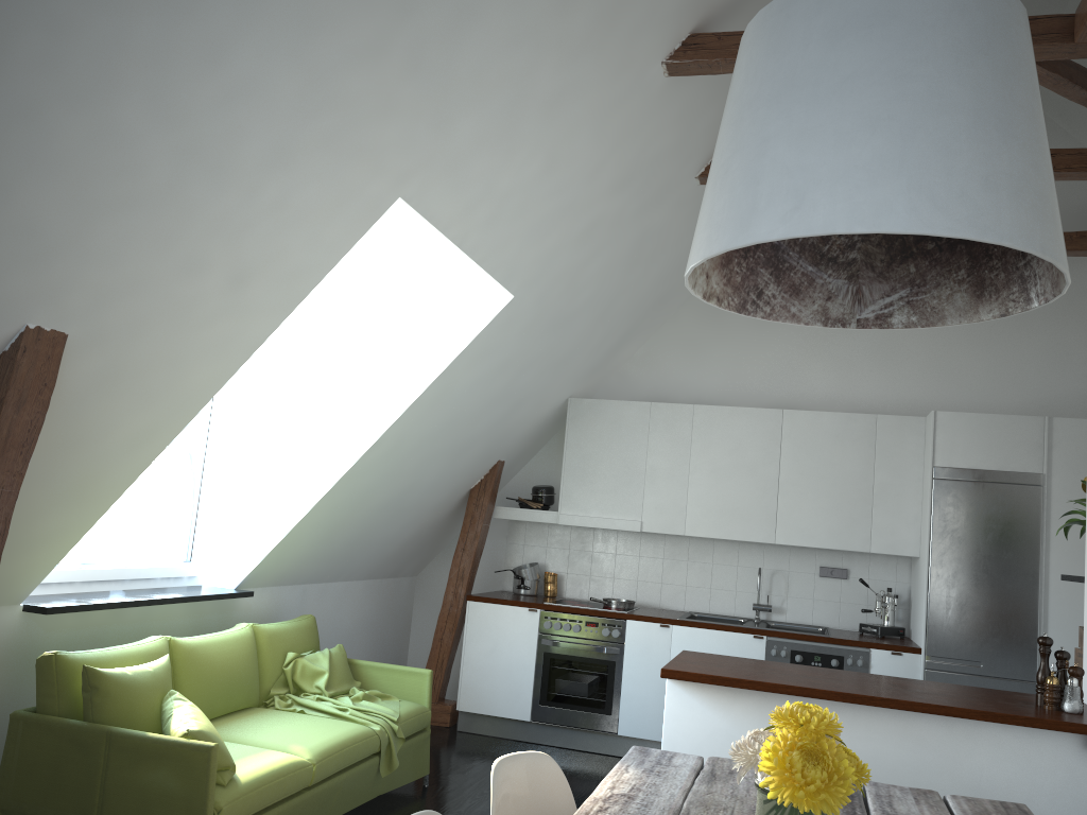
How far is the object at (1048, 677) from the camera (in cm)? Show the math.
Edges: (1051, 638), (1049, 708)
True span ≈ 27.9 cm
Span in the image = sqrt((1051 - 1049)^2 + (708 - 638)^2) = 70 px
Focal length ≈ 940 px
Distance = focal length * true span / span in the image = 940 * 27.9 / 70 = 374.7 cm
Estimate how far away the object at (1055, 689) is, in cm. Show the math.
Edges: (1062, 668), (1052, 710)
True span ≈ 16.4 cm
Span in the image = sqrt((1062 - 1052)^2 + (710 - 668)^2) = 43 px
Distance = focal length * true span / span in the image = 940 * 16.4 / 43 = 358.5 cm
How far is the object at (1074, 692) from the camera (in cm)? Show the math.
Edges: (1076, 665), (1075, 714)
True span ≈ 19.2 cm
Span in the image = sqrt((1076 - 1075)^2 + (714 - 665)^2) = 49 px
Distance = focal length * true span / span in the image = 940 * 19.2 / 49 = 368.3 cm
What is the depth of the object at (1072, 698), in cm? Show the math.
Edges: (1073, 678), (1073, 714)
True span ≈ 13.8 cm
Span in the image = 714 - 678 = 36 px
Distance = focal length * true span / span in the image = 940 * 13.8 / 36 = 360.3 cm
